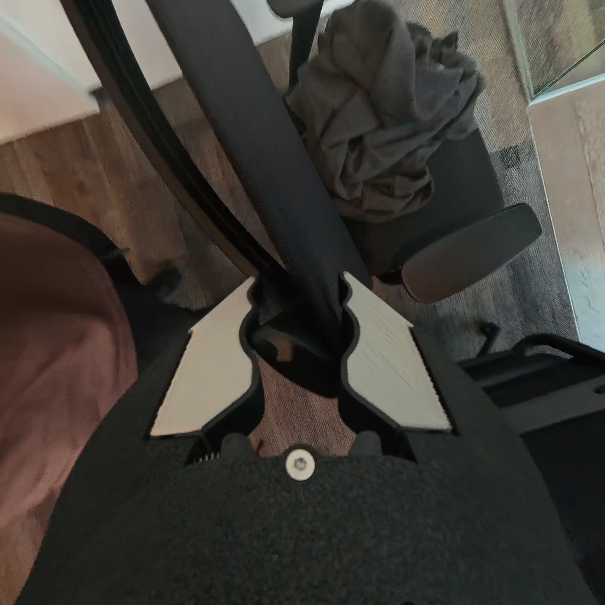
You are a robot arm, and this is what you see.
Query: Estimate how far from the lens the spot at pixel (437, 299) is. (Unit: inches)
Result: Approx. 18.1 in
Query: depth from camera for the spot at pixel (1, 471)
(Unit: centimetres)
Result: Approx. 17.2 cm
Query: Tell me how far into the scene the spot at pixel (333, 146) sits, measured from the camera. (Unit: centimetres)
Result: Approx. 47.5 cm
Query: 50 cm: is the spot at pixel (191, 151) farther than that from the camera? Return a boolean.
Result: True
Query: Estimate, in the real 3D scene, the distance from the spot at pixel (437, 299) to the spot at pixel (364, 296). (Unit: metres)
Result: Approx. 0.411 m
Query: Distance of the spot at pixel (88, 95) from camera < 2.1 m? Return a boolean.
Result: True
